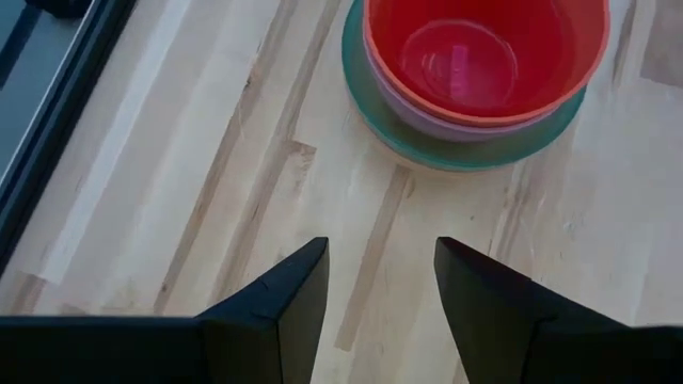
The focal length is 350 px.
The range from the camera to pixel <422, 264> is 0.30 m.
From the lens, pixel <235, 303> is about 0.06 m away.
Relative to the camera, pixel <409, 298> sits at a depth of 0.29 m.
Seen from the camera, pixel <534, 57> lies at a depth of 0.26 m.
Pixel <569, 221> has a depth from the camera of 0.30 m.
